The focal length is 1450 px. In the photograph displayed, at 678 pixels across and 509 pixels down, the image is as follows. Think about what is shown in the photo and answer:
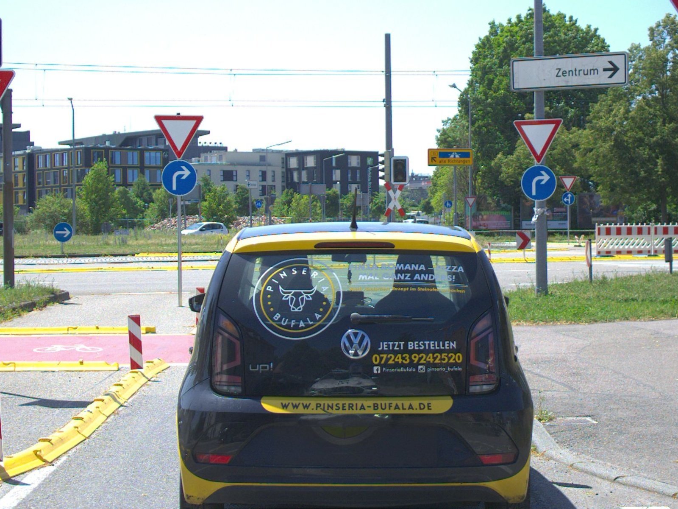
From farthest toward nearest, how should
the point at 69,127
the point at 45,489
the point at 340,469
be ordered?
the point at 69,127 > the point at 45,489 > the point at 340,469

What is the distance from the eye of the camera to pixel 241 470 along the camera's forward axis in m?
6.10

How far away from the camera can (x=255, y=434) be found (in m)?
6.06

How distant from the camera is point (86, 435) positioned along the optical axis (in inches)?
388

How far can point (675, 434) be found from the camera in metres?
9.62

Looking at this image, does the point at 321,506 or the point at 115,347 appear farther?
the point at 115,347

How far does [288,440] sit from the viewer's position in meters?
6.03

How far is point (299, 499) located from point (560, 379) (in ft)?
22.7

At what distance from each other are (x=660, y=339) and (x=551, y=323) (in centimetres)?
378

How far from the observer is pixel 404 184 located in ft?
199

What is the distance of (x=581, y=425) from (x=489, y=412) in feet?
13.4

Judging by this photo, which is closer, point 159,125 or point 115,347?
point 115,347

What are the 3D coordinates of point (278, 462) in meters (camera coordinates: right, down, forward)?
(-0.25, 0.86, 6.07)

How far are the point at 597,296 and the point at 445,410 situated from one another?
18235 millimetres

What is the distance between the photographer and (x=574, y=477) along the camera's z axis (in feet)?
28.0

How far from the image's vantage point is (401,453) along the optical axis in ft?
20.2

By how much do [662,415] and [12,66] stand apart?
258 inches

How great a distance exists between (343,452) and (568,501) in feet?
7.59

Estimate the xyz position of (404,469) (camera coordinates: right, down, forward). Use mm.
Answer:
(273, 883, 6022)

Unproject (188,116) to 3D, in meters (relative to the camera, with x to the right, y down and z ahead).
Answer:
(-2.56, -2.33, 24.71)

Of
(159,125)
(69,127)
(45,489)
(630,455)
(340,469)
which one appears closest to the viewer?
(340,469)

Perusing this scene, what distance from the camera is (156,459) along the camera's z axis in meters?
9.23

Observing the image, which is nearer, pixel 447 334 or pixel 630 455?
pixel 447 334
